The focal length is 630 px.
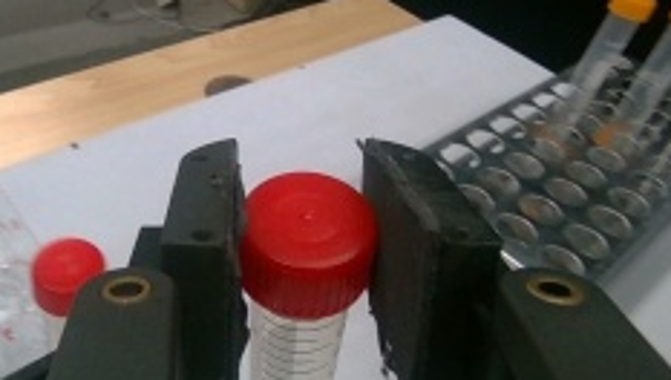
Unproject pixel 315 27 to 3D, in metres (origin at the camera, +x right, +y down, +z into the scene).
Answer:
(-0.021, -0.155, 0.599)

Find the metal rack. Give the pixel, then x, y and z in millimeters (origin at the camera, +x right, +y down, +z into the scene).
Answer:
(609, 168), at (141, -11, 354)

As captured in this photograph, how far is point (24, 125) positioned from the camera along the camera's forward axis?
411mm

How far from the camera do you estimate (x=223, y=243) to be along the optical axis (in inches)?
2.86

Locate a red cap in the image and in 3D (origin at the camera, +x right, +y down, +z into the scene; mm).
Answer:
(309, 231), at (-4, 6, 93)

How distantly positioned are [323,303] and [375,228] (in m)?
0.015

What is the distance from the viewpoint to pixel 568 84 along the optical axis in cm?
41.7

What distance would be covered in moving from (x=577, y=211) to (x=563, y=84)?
128mm

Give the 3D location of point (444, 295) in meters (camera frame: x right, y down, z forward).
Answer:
(0.013, 0.013, 0.078)

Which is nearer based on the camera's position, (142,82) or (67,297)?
(67,297)

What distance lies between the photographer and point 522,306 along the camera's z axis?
70 mm

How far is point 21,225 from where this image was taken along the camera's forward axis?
238 millimetres

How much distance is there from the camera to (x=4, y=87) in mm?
1435

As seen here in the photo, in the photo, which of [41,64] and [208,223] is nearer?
[208,223]

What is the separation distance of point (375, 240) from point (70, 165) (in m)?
0.315

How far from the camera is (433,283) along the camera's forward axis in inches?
3.05

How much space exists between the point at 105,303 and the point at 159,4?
6.556 feet

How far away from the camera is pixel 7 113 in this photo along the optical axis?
415mm
